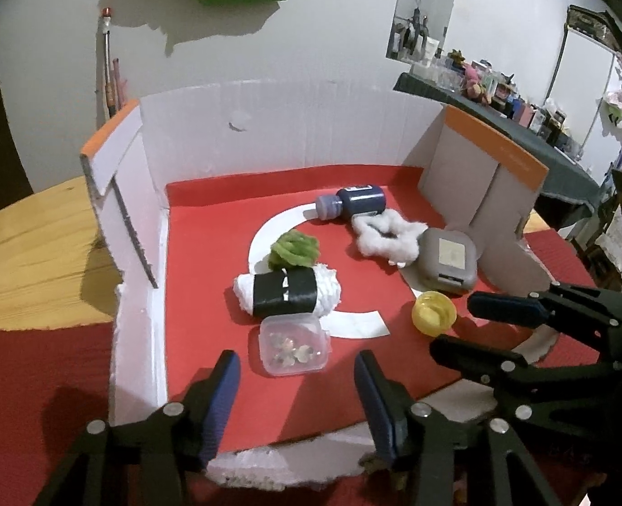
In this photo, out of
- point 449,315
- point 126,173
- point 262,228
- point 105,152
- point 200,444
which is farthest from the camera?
point 262,228

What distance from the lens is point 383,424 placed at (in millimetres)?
72

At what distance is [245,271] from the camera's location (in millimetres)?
189

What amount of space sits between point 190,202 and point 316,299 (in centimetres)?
14.8

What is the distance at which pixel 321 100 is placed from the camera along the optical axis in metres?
0.210

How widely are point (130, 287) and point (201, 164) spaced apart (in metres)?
0.126

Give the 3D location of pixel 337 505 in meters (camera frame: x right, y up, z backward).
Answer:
(0.016, -0.123, -0.094)

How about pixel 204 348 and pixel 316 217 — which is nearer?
pixel 204 348

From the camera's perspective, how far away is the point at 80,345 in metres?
0.132

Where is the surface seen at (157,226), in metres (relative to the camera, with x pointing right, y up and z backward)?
(-0.121, 0.024, -0.195)

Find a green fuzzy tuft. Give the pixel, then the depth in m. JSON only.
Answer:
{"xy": [294, 250], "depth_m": 0.174}

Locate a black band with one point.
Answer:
(287,291)

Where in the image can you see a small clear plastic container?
(294, 350)

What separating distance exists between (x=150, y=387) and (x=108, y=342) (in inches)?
2.36

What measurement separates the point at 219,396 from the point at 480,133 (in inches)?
10.57

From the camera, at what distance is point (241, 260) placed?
0.196 meters

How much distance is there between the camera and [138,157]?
161 mm

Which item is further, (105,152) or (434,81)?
(434,81)

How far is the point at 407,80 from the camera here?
1015mm

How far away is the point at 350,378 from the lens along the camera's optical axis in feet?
0.461
